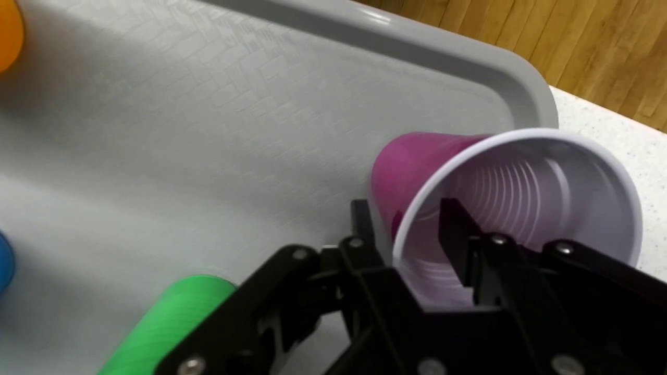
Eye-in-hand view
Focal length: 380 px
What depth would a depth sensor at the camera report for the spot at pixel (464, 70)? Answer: 0.226 metres
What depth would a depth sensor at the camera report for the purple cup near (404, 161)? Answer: 0.189 metres
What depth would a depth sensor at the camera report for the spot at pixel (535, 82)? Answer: 0.223 metres
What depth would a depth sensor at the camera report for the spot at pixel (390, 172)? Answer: 0.200 metres
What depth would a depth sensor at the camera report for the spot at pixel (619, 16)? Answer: 1.116 metres
